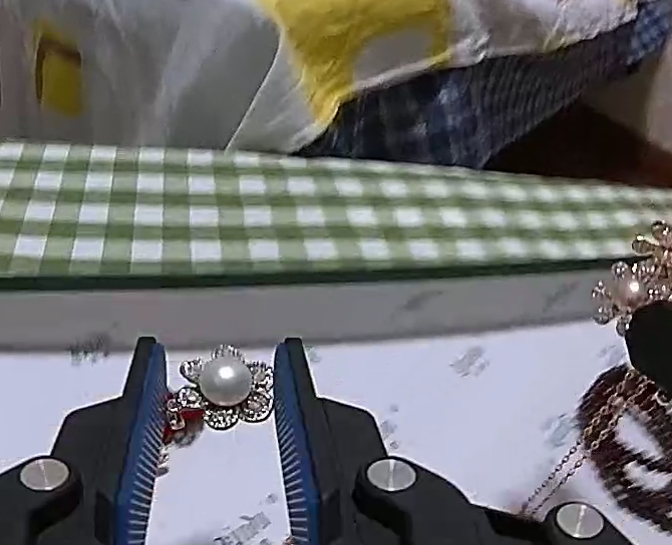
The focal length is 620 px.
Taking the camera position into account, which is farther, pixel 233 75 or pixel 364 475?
pixel 233 75

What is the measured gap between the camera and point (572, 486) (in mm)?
215

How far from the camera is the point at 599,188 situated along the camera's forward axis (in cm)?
43.3

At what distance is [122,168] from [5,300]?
160 millimetres

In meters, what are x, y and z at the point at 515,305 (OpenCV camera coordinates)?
(0.080, 0.015, 0.266)

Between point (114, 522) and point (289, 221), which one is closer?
point (114, 522)

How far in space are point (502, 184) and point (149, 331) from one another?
0.901 feet

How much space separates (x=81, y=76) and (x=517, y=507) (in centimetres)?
46.3

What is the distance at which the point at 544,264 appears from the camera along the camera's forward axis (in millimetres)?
264

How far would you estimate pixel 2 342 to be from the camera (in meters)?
0.204

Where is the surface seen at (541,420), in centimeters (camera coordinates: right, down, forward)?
(8.4, 6.0, 23.7)

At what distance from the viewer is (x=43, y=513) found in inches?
2.73

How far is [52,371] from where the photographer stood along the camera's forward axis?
205 mm

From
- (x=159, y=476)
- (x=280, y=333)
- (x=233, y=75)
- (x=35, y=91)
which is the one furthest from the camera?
(x=35, y=91)

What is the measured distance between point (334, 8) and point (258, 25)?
6.7 cm

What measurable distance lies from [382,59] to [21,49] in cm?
35.1

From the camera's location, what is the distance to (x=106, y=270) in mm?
275

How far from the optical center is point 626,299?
0.149 m

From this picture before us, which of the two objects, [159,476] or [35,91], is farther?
[35,91]

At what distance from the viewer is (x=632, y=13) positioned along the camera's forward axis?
1096 mm

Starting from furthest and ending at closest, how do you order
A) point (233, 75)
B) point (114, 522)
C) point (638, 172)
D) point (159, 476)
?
point (638, 172) → point (233, 75) → point (159, 476) → point (114, 522)

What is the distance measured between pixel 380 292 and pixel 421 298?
0.020 metres

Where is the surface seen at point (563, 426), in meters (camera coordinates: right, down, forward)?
(0.094, 0.063, 0.236)
